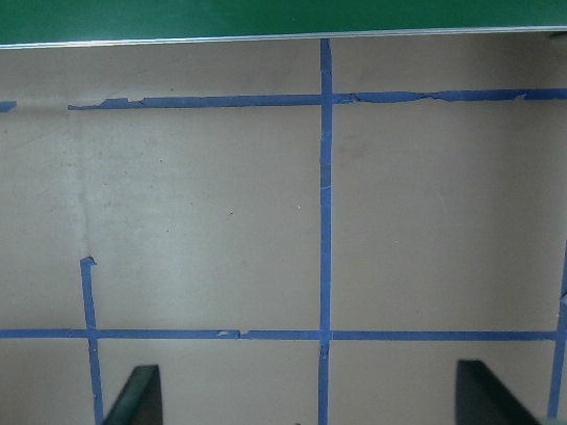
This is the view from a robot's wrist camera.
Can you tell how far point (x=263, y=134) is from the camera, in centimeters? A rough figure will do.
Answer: The camera is 46 cm from point (x=263, y=134).
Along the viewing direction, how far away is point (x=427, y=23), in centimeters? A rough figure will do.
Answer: 37 cm from the camera.
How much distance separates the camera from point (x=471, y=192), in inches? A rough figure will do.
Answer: Roughly 18 in.
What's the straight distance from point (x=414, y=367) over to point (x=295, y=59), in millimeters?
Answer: Around 334 mm, point to point.
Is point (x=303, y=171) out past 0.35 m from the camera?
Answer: yep
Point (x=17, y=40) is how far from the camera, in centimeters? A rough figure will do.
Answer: Looks like 38 cm.
